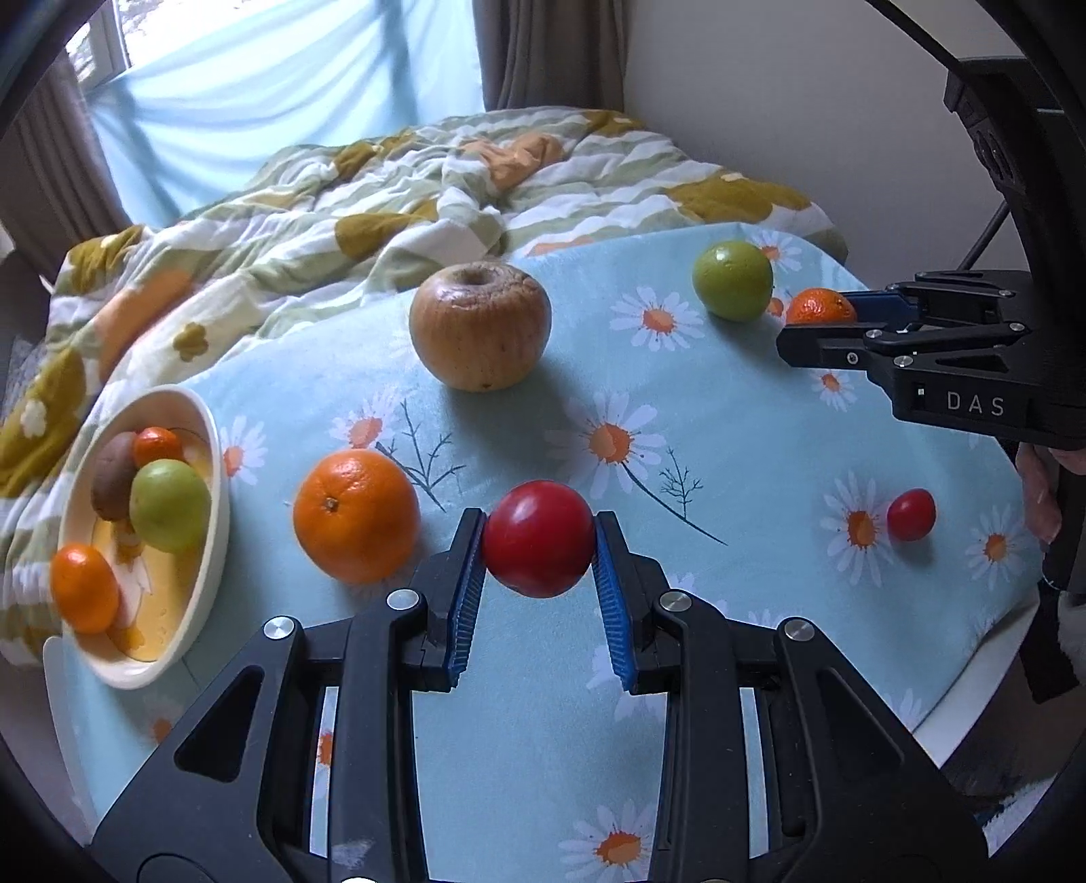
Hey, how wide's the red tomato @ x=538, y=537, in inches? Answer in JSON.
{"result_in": 1.2}

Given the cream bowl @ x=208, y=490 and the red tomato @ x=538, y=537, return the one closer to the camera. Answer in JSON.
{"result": "red tomato"}

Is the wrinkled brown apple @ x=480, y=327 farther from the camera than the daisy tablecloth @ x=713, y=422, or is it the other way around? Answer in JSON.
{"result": "daisy tablecloth"}

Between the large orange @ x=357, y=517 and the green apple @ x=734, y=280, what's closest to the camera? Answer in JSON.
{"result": "large orange"}

